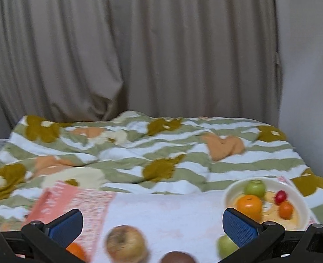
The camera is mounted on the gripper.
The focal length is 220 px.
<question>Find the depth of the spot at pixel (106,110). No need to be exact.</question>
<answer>152 cm.</answer>
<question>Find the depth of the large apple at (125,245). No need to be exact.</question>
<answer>31 cm.</answer>
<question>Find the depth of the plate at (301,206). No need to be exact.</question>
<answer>39 cm.</answer>
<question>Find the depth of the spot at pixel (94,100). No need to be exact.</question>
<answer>148 cm.</answer>
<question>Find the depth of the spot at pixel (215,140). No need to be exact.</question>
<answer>106 cm.</answer>
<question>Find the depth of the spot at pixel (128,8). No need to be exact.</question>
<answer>129 cm.</answer>
